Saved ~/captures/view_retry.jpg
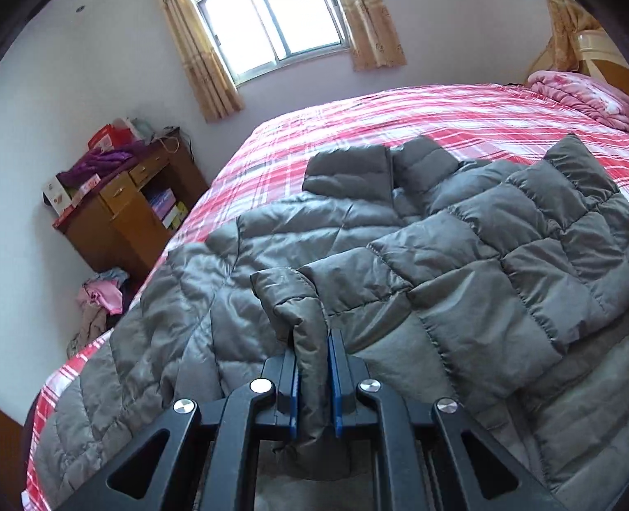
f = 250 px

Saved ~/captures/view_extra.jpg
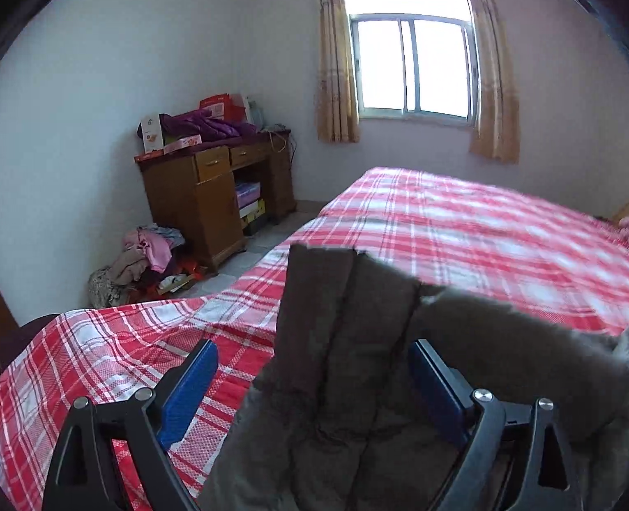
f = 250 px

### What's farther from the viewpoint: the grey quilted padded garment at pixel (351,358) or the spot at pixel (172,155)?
spot at pixel (172,155)

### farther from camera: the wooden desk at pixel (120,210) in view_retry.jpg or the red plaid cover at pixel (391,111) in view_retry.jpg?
wooden desk

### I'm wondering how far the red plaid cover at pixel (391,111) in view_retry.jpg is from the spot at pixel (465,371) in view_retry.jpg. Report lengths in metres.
0.729

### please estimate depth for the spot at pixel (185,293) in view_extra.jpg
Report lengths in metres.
1.298

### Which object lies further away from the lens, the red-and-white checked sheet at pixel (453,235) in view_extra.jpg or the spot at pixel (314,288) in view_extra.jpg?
red-and-white checked sheet at pixel (453,235) in view_extra.jpg

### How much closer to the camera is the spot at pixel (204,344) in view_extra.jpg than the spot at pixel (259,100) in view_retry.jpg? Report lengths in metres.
1.601

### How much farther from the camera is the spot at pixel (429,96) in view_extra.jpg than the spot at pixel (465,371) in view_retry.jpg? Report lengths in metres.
1.472

